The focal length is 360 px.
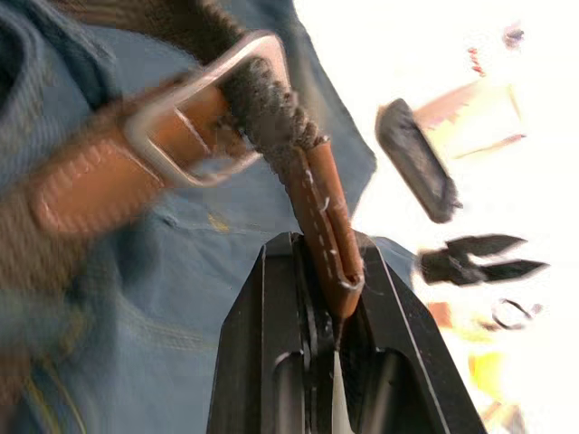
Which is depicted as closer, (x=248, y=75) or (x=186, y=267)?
(x=248, y=75)

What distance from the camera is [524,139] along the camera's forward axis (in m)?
0.568

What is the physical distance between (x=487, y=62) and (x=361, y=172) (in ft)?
1.046

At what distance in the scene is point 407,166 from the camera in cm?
52.3

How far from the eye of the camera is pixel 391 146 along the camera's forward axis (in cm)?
50.5

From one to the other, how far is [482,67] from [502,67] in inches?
1.11

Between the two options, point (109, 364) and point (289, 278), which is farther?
point (109, 364)

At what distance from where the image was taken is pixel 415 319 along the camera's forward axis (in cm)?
6.2

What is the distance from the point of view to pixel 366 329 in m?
0.060

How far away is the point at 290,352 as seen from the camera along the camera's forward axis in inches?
2.20

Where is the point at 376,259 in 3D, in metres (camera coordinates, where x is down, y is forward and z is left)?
(0.009, 0.070, -0.017)

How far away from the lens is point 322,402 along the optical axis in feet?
0.207

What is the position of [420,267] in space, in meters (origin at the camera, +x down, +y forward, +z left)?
(0.073, 0.477, -0.172)

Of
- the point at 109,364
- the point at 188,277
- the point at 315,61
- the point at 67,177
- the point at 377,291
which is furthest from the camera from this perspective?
the point at 315,61

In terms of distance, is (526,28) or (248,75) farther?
(526,28)

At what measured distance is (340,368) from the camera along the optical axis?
0.064 m

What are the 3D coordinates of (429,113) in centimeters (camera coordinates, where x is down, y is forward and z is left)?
(-17.2, 61.5, -23.8)

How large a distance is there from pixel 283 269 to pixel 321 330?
0.013m

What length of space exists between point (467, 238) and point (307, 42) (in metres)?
0.312

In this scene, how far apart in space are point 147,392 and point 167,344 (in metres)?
0.024

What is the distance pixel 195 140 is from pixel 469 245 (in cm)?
42.5

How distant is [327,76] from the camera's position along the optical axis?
0.450m

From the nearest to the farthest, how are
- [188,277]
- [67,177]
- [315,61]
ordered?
[67,177], [188,277], [315,61]
